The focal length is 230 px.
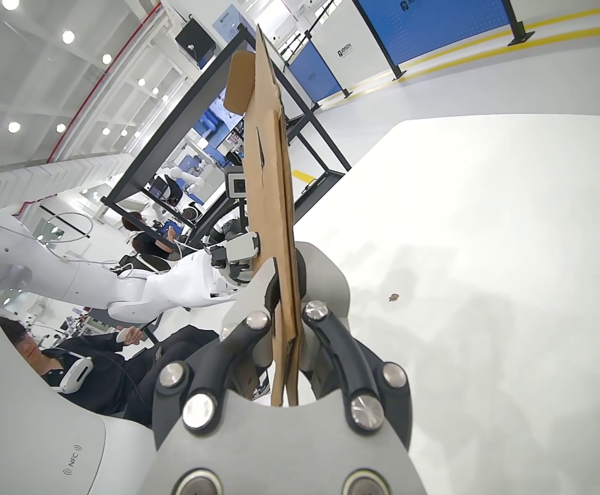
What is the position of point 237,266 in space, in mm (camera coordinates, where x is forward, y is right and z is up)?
(257, -63, -26)

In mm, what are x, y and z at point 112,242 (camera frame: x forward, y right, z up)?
(4118, -3346, 44)

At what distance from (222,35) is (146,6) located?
1.85 m

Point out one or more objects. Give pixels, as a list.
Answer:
- carton [267,187]

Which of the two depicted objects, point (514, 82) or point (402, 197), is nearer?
point (402, 197)

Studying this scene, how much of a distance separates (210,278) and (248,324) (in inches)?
13.78

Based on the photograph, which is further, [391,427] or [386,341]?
[386,341]

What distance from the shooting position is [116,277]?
0.46 m

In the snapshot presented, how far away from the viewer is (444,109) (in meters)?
1.52

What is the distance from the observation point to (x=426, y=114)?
1.65 meters

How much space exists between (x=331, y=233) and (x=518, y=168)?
325 millimetres

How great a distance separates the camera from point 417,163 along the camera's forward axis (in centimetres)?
44.7

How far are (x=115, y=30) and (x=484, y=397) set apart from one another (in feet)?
19.24

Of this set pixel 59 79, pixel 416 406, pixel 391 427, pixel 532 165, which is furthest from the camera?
pixel 59 79

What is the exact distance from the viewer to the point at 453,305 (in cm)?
24.9

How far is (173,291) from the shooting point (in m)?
0.44

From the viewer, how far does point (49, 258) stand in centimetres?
38.6

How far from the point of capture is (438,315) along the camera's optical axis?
254 mm
